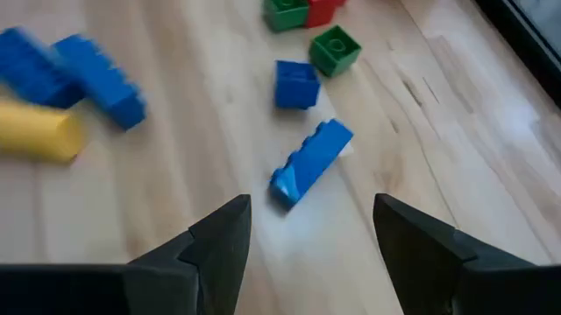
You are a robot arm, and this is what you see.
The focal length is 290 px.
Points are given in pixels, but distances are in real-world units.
(1) If I drew a straight line from the point at (58, 202) to the point at (381, 190), how long would it be? A rough figure will do. Reply in plain English.
Solution: About 226 mm.
(2) If I drew a straight line from the slanted blue block seen at (311, 164) to the point at (78, 56), how long would it be? A rough figure will do. Reply in plain English.
Solution: About 173 mm.
(3) If I drew a straight line from the point at (369, 283) to the point at (227, 57), how long would it be? A rough figure will do. Reply in plain English.
Solution: About 211 mm.
(4) If I drew a straight line from the point at (487, 27) to the point at (244, 226), how long would it be? A rough figure will do. Reply in plain English.
Solution: About 365 mm.
